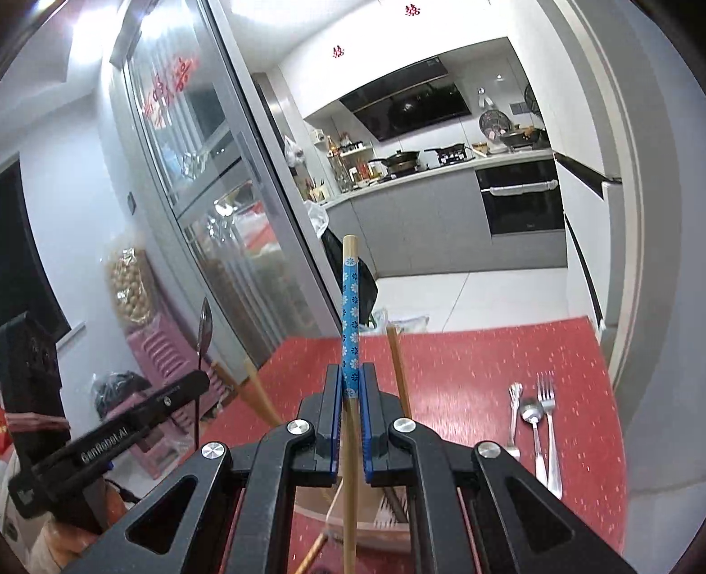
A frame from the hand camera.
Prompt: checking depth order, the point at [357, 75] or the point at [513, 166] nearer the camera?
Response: the point at [513, 166]

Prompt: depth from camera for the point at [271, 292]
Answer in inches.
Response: 34.8 in

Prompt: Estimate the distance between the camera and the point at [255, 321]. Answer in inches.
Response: 37.2 in

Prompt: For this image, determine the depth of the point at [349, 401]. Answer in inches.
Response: 4.2 in

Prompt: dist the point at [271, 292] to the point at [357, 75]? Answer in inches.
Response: 72.2 in

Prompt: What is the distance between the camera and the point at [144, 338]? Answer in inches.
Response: 44.9 in

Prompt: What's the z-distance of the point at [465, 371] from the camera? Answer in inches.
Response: 16.6 in

